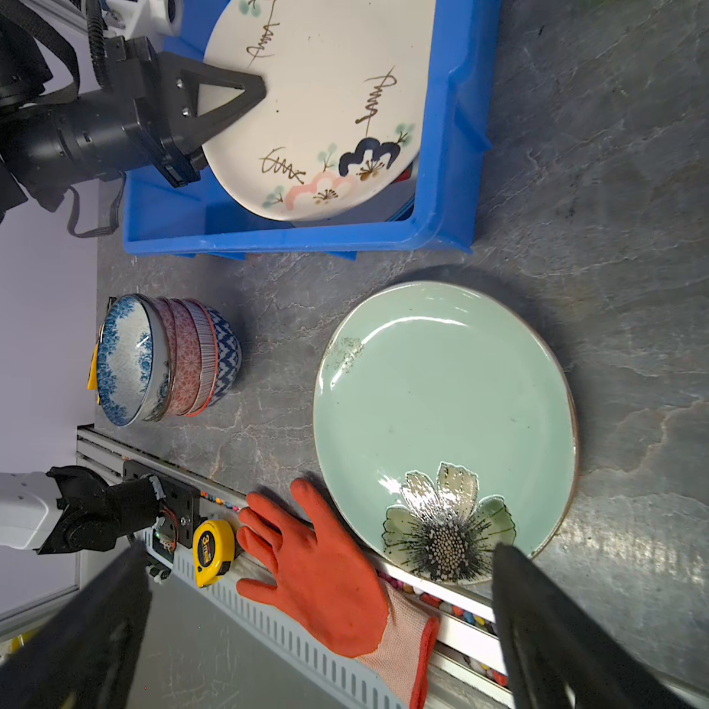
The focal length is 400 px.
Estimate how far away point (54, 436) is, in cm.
74.9
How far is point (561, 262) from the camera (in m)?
0.248
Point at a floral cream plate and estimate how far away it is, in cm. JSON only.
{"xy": [327, 141], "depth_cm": 29.8}
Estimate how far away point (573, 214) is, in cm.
24.4
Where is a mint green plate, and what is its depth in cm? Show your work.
Position in the image: (445, 422)
Edge pixels: (328, 487), (561, 371)
Apparent span = sqrt((561 - 328)**2 + (487 - 371)**2) = 260 px
Real span ~ 19.5 cm
Distance = focal length * real span / apparent span = 400 * 19.5 / 260 = 30.0 cm
